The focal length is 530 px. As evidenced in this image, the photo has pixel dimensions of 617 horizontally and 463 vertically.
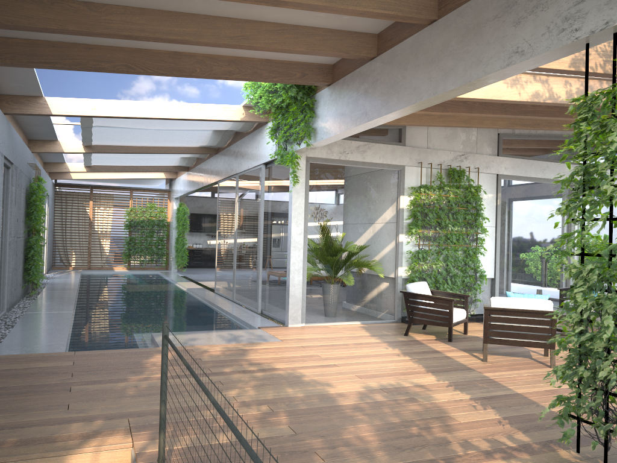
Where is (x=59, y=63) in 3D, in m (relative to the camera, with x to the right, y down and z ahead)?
(-2.71, -1.82, 5.81)

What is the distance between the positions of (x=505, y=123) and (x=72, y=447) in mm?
8251

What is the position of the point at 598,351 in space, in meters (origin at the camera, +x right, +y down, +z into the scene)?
(1.77, 0.73, 3.25)

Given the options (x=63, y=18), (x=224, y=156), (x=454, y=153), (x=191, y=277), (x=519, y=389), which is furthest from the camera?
(x=191, y=277)

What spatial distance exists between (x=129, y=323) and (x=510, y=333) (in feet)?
19.0

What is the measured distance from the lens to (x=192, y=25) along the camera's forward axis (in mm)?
5182

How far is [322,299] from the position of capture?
851 centimetres

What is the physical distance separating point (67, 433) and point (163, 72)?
414 centimetres

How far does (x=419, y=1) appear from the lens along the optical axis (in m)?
4.84

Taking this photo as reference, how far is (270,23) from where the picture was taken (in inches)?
216

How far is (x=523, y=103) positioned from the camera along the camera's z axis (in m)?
7.26

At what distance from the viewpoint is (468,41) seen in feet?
14.7

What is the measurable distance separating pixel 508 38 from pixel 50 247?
17.5 meters

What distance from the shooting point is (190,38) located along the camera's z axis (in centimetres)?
517

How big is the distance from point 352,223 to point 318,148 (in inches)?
53.0

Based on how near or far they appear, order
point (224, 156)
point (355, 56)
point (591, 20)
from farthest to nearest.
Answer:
point (224, 156), point (355, 56), point (591, 20)

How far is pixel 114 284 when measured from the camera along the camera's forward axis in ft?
49.5

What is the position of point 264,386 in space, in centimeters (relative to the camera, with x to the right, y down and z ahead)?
(-40, 143, 493)

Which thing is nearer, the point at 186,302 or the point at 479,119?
the point at 479,119

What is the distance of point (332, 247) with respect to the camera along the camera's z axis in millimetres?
8582

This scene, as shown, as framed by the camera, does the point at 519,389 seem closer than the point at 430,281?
Yes

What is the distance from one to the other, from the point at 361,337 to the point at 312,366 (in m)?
1.93

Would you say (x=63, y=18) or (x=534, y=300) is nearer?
(x=63, y=18)
